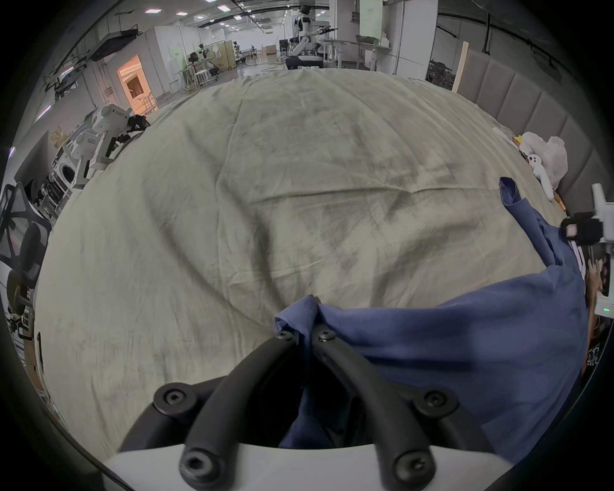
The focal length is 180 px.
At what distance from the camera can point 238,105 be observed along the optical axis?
0.265 metres

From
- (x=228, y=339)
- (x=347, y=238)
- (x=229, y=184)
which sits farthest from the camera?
(x=229, y=184)

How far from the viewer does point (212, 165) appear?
16.3cm

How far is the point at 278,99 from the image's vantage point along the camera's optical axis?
26.1 centimetres

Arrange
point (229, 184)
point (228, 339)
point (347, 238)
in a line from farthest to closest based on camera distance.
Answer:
point (229, 184)
point (347, 238)
point (228, 339)

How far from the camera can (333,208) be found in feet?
0.423

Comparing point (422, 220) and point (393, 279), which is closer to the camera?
point (393, 279)

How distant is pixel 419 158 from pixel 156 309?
0.284 meters

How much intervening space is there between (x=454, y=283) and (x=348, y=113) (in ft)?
0.845

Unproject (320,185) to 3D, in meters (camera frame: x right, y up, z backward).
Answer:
(0.010, 0.048, -0.140)

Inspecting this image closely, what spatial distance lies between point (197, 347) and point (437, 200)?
0.711ft

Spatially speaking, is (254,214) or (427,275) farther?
(254,214)

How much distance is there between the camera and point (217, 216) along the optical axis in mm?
129

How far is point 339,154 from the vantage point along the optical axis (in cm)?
16.2

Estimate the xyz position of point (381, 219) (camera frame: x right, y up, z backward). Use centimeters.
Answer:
(5.4, 2.0, -12.4)

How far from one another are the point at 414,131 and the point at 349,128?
0.349 feet

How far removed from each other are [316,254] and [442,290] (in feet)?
0.296

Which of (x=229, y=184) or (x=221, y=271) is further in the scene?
(x=229, y=184)

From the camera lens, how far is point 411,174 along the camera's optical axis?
15.0 centimetres

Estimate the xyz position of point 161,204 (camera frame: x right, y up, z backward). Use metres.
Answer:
(-0.148, 0.042, -0.141)

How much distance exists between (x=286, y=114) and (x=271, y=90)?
186mm

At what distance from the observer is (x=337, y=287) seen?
102 mm

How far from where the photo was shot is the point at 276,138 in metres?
0.181
